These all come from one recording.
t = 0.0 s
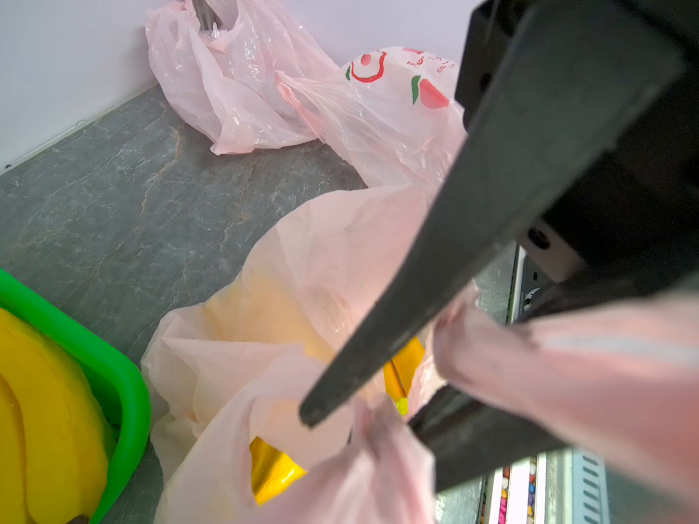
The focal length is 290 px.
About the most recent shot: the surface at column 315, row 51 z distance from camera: 0.572 metres
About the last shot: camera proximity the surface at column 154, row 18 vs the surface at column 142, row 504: The surface at column 142, row 504
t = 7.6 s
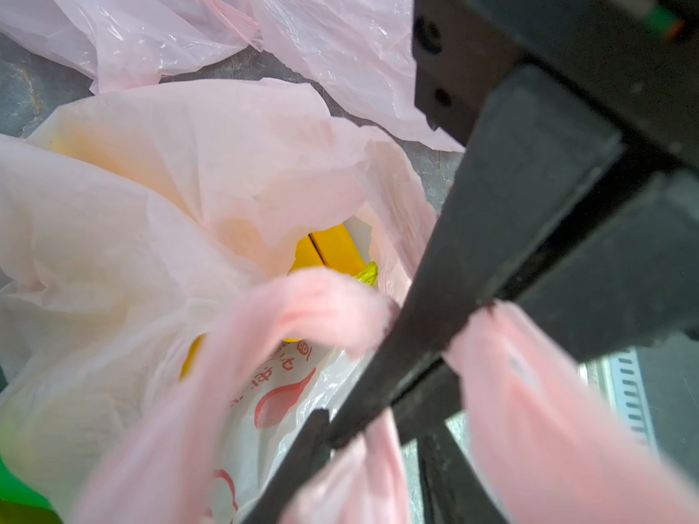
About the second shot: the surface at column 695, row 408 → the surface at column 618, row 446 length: 0.470 metres
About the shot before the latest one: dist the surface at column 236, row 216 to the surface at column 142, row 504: 0.311 metres
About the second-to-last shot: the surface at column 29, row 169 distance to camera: 0.440 metres
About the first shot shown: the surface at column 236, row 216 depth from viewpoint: 0.440 metres
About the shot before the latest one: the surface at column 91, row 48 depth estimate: 0.490 metres
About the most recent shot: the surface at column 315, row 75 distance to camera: 0.328 metres
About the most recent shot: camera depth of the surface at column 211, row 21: 0.355 metres
